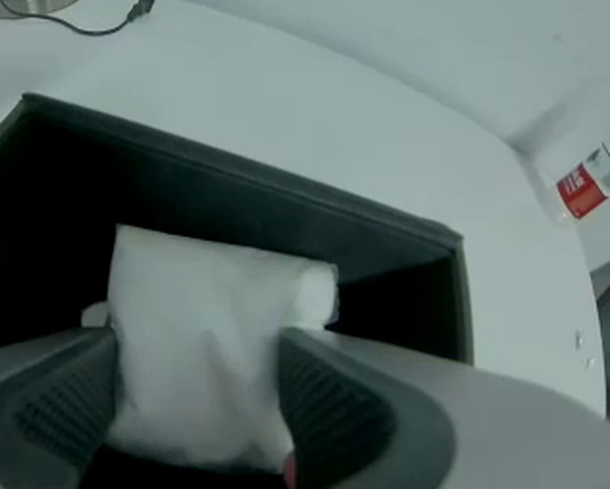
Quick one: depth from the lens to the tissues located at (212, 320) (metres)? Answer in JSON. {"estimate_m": 0.101}
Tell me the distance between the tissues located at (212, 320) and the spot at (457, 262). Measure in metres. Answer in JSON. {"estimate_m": 0.111}
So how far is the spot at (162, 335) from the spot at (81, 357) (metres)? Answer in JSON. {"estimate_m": 0.032}
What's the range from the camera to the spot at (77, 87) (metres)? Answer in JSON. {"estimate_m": 0.183}
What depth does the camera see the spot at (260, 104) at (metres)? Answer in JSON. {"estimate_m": 0.263}
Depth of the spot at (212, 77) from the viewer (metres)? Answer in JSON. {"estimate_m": 0.254}
